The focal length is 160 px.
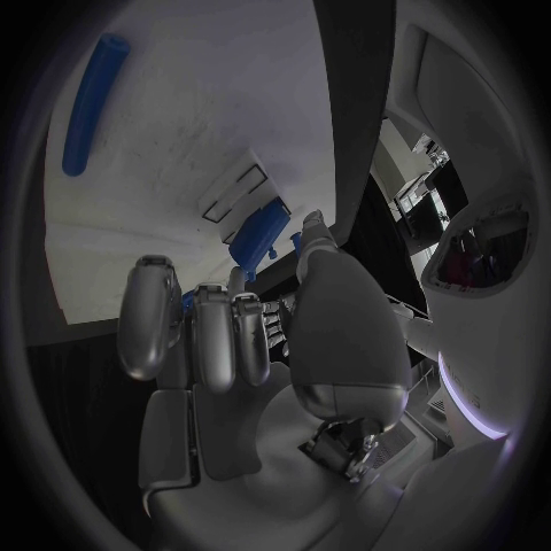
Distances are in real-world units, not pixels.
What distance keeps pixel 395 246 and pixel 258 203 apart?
1.508 metres

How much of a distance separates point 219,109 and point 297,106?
0.166ft

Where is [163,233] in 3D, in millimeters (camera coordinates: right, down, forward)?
(-100, -31, 119)

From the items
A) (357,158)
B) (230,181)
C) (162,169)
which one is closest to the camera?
(162,169)

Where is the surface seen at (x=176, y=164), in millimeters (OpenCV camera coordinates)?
(-60, -55, 76)

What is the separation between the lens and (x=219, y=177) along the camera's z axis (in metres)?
0.103

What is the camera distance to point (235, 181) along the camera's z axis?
0.327 ft

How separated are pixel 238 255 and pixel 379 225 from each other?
1.483 metres

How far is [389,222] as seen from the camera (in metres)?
1.133

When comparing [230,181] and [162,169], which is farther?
[230,181]

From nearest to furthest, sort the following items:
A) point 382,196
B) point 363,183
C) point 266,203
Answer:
point 266,203
point 363,183
point 382,196

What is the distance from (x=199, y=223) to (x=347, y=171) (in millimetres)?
186

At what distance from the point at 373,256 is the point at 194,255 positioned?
1454 millimetres

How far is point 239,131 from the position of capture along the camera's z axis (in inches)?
3.11

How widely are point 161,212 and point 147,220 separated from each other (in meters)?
0.013

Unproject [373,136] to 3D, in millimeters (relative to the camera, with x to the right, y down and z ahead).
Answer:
(116, -127, 127)

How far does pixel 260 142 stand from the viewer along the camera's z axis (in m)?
0.092

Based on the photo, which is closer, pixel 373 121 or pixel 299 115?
pixel 299 115

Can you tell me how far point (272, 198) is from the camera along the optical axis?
125mm

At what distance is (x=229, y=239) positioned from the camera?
0.147 m

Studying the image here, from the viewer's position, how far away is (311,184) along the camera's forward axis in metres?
0.162

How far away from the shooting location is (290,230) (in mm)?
235
